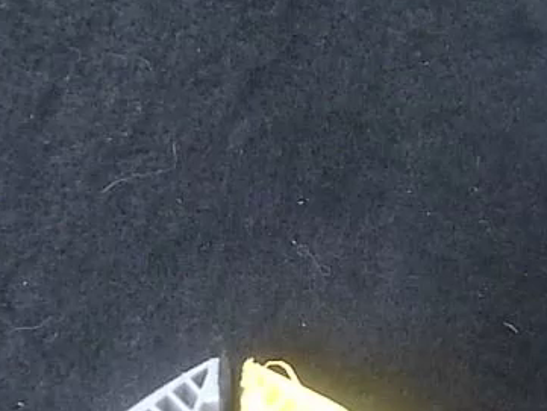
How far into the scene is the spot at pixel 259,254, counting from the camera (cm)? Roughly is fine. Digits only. 15
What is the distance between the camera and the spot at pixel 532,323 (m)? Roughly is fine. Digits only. 0.15
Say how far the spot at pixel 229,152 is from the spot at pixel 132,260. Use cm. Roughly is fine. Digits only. 3
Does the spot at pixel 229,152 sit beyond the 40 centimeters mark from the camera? No
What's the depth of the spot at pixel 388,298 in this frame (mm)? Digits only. 148
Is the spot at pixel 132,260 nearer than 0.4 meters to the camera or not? Yes
